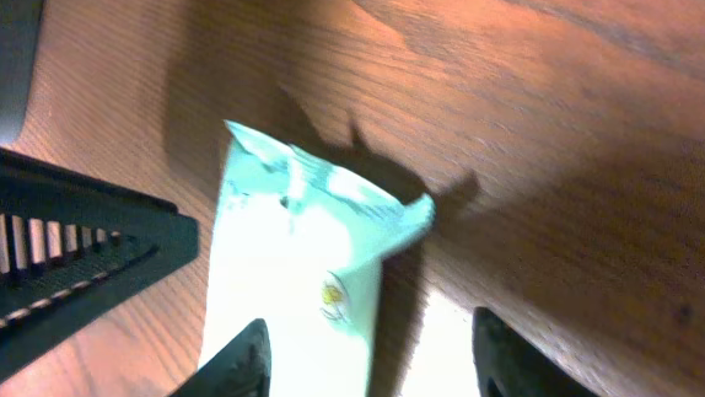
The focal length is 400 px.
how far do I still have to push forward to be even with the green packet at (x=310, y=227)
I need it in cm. 2.8cm
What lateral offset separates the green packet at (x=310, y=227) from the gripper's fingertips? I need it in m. 0.015m to the left
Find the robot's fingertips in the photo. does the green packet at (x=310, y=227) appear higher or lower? higher
